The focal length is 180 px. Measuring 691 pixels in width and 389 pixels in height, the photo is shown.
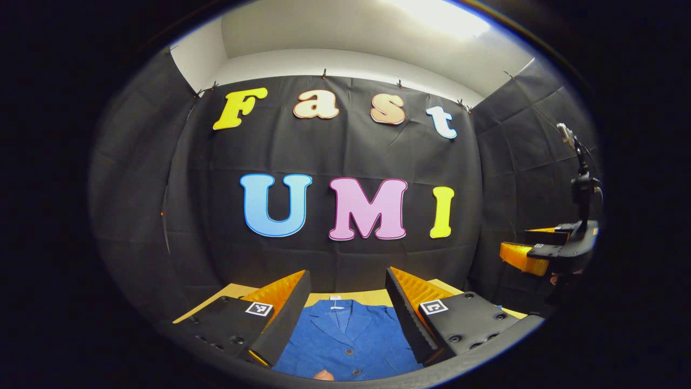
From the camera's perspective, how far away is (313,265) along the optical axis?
0.72 m

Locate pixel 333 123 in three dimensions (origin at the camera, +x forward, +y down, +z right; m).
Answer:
(0.750, -0.406, -0.062)

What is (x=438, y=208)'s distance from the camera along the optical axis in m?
0.79

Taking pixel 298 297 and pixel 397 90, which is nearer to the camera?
pixel 298 297

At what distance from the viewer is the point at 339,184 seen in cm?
74.6

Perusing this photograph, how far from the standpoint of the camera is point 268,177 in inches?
27.26

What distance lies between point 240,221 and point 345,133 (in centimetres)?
66.7

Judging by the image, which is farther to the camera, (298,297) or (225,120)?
(225,120)

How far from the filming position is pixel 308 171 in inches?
28.74

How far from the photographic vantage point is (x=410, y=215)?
0.78 meters

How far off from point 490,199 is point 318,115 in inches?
42.23

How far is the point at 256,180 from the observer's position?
687 mm

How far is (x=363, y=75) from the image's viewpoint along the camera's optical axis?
833 mm

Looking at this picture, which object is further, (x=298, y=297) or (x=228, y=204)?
(x=228, y=204)

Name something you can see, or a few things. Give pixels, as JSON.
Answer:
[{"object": "blue garment", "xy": [345, 346]}]

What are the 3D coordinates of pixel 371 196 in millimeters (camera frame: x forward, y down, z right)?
(758, -9, 107)

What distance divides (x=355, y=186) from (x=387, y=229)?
0.26 m

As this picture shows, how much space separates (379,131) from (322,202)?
477 mm
